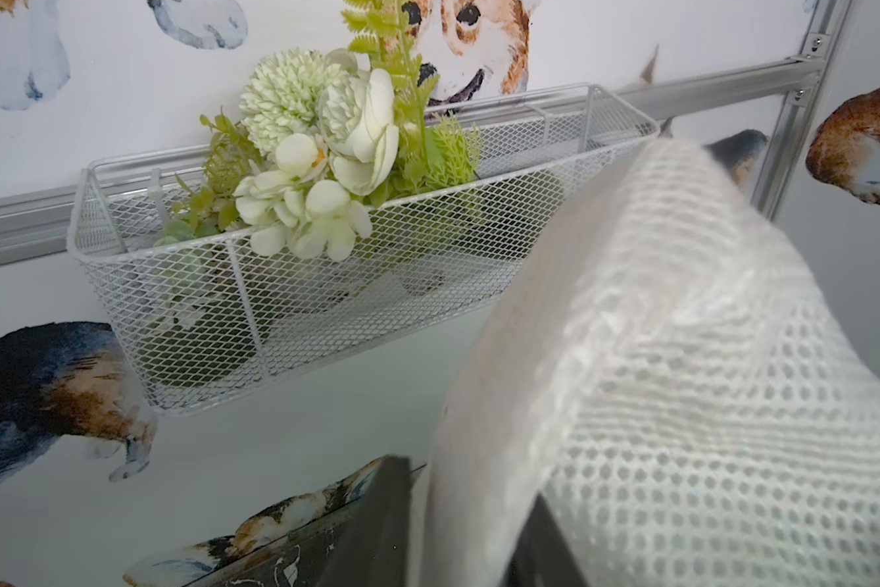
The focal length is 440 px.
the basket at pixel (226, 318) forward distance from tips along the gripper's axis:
0.13m
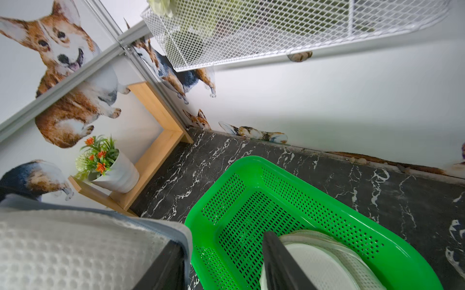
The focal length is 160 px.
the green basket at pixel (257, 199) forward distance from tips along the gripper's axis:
0.28m
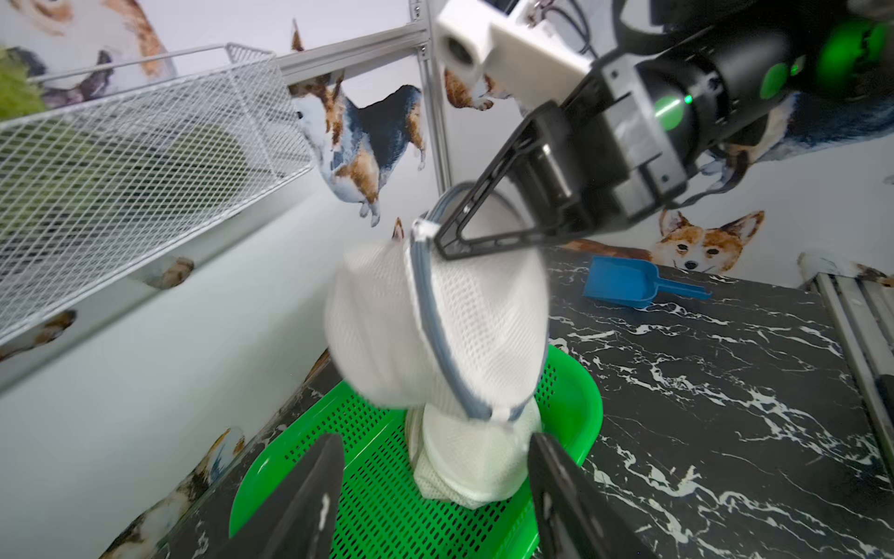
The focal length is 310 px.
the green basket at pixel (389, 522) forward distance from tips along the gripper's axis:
0.14m
